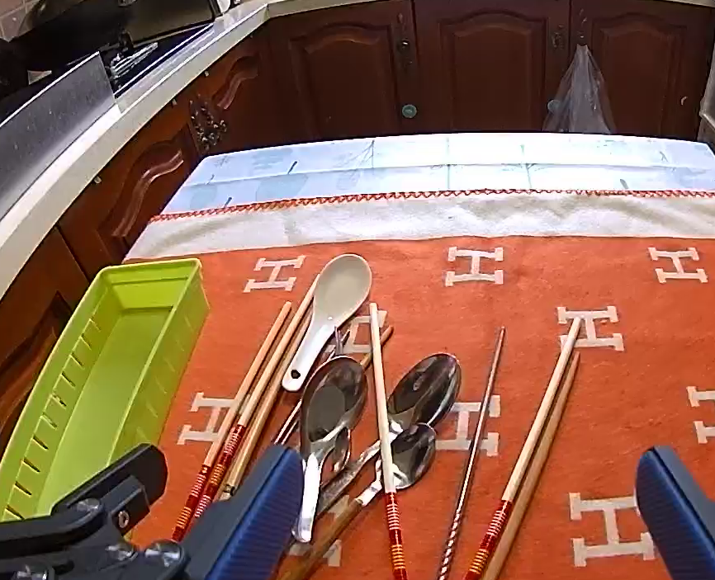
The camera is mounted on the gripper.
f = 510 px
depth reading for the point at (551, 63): 1060 mm
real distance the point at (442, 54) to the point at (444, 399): 1033 mm
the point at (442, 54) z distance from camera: 1102 mm
